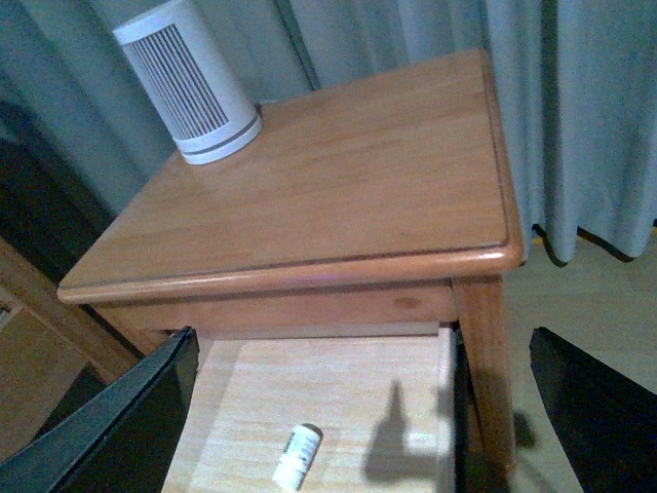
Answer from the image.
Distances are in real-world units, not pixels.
**I'd like to know the distance between the spot at pixel (489, 229) and the spot at pixel (505, 341).**
12.8 cm

**For the spot at pixel (505, 341) and the spot at pixel (421, 107), which is farther from the camera?**
the spot at pixel (421, 107)

**From this vantage point, how far off is the spot at pixel (489, 229)?**
29.6 cm

**From where this photo was taken, how far away is the spot at pixel (130, 226)?**
51.4 cm

**Tell me the distance from the viewpoint to the spot at pixel (246, 164).**
53.0 cm

